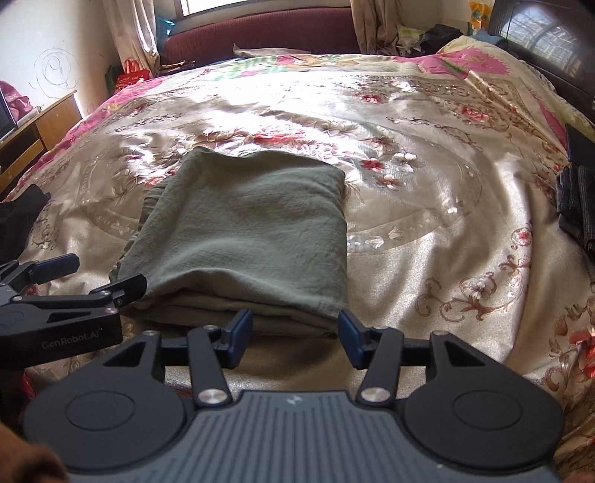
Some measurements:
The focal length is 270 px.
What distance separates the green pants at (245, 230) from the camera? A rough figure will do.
Roughly 25 centimetres.

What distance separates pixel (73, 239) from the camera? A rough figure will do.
Roughly 30 centimetres.

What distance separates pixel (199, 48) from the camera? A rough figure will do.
Roughly 171 centimetres.

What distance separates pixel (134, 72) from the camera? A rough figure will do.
Roughly 172 centimetres.

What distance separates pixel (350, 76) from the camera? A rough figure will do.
Roughly 69 centimetres.

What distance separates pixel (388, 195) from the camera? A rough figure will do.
Roughly 31 centimetres.

